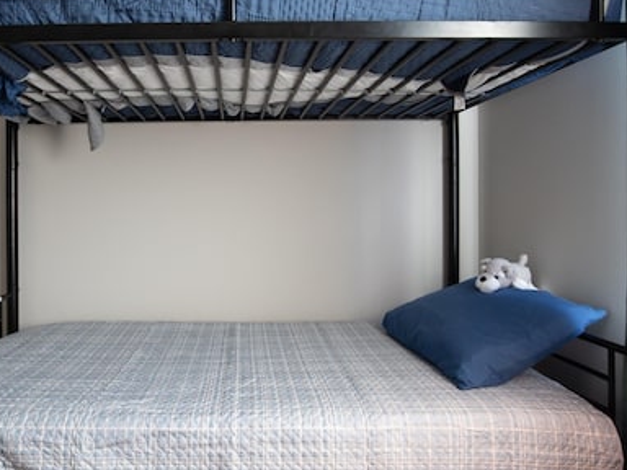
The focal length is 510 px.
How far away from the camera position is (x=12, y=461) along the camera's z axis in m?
1.31

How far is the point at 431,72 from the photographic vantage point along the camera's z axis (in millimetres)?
1833

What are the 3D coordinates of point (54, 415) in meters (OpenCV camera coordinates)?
(-0.71, 0.49, 1.36)

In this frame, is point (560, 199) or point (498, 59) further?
point (560, 199)

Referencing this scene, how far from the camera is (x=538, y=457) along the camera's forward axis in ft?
4.95

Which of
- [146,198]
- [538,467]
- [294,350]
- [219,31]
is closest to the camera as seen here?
[219,31]

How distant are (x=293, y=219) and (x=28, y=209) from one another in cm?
137

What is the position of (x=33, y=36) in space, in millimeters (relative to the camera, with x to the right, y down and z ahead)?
(-732, -519, 1226)

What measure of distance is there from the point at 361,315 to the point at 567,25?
1.70 metres

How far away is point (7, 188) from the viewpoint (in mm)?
2320

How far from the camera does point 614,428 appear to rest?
1587 millimetres

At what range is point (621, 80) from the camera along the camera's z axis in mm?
1836

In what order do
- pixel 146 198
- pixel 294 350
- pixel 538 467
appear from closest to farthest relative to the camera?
pixel 538 467, pixel 294 350, pixel 146 198

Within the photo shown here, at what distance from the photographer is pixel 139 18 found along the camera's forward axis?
1.26 metres

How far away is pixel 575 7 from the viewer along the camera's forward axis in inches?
57.6

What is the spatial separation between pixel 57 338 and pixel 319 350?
1.11 meters

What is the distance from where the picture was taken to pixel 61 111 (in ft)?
6.89

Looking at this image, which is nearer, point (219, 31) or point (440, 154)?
point (219, 31)

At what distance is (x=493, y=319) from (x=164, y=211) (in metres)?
1.61

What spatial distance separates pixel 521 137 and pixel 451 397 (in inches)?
53.8

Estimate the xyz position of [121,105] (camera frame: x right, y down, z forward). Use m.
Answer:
(-0.83, -0.56, 2.08)

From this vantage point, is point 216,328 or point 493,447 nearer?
point 493,447

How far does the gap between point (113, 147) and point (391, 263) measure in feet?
5.13
